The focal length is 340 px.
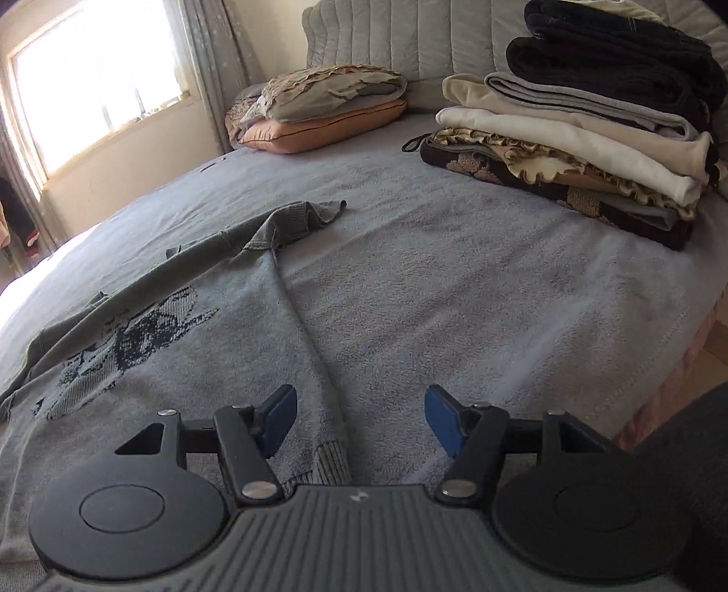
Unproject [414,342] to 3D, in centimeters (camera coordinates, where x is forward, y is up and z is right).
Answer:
(22.0, -2.2, 3.7)

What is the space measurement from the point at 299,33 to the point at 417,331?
7.363 ft

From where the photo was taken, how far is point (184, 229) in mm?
601

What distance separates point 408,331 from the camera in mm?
230

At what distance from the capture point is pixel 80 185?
1849mm

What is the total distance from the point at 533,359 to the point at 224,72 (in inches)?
109.27

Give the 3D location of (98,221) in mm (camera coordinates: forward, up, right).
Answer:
(2052, 697, -2073)

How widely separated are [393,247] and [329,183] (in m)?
0.285

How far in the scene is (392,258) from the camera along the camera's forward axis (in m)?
0.306

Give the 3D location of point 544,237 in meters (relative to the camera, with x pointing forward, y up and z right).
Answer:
(0.273, 0.066, 0.170)

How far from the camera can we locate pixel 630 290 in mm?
182

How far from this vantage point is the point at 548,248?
25.9cm

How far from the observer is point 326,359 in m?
0.227

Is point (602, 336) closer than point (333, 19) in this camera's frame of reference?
Yes

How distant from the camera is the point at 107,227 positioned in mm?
1103

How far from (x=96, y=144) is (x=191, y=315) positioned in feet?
8.916

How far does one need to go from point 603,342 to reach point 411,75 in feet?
3.182

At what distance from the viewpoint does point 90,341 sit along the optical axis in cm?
34.7

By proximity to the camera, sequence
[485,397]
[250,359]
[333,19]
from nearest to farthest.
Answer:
[485,397] → [250,359] → [333,19]

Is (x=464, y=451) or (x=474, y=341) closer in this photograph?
(x=464, y=451)

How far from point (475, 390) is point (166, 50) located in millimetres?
3123

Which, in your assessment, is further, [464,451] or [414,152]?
[414,152]

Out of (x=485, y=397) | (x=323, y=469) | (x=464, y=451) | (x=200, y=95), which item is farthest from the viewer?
(x=200, y=95)
